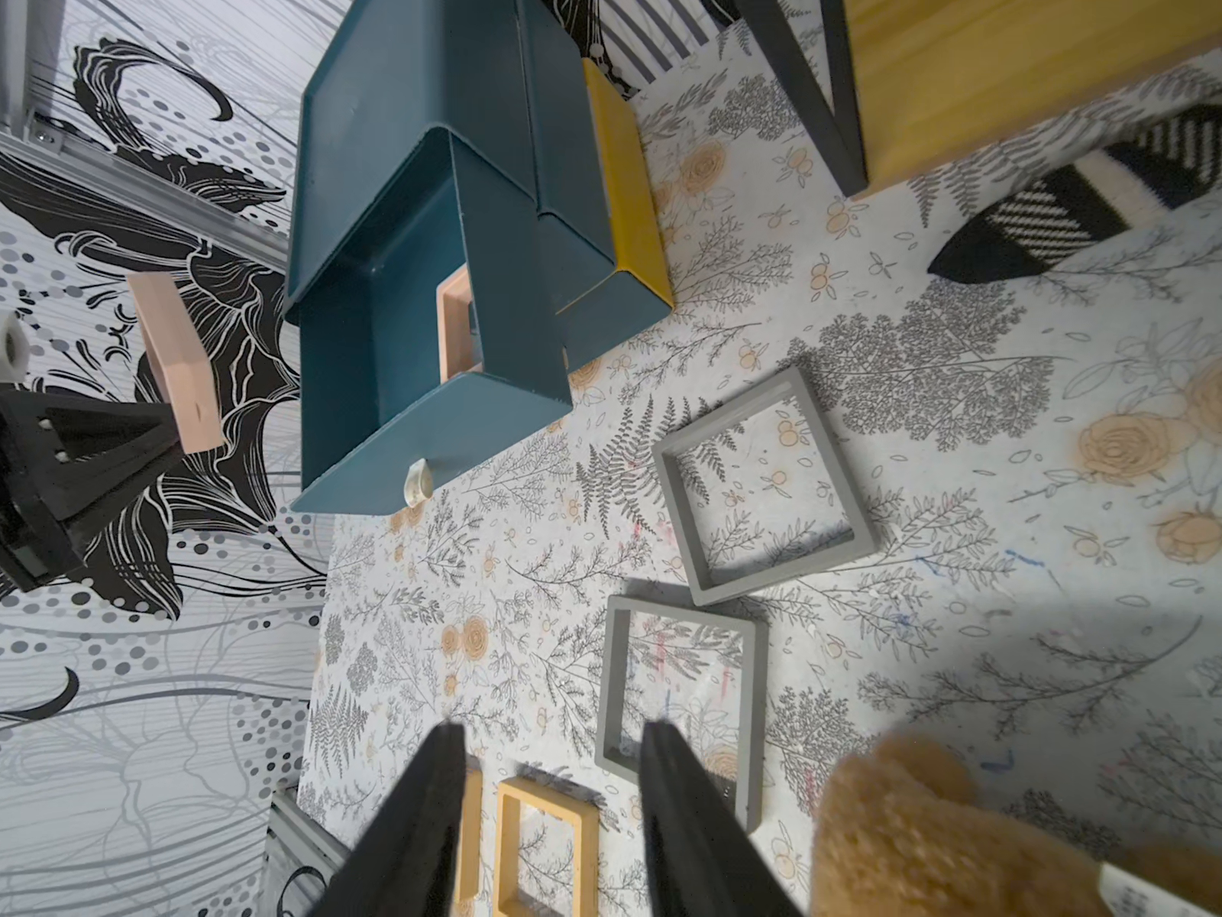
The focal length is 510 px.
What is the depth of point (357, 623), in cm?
66.0
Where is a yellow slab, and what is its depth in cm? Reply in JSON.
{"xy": [963, 68], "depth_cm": 28.4}
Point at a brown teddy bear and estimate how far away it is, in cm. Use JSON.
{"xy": [912, 854], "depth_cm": 16.3}
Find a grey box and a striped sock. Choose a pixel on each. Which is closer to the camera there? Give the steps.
Grey box: at (784, 387), depth ~ 31.6 cm
Striped sock: at (1105, 196), depth ~ 22.1 cm
Compare the depths: 22.1 < 31.6
Closer to the camera: striped sock
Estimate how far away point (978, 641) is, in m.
0.25
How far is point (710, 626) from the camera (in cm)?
31.7
